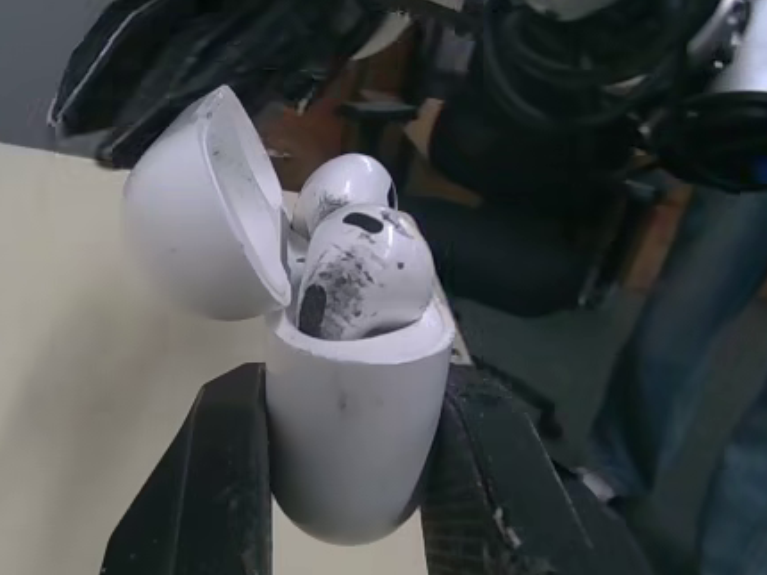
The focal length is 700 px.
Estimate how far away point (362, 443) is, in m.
0.07
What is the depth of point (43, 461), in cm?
24.0
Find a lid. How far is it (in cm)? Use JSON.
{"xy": [204, 202], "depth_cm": 7.3}
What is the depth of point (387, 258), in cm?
7.3
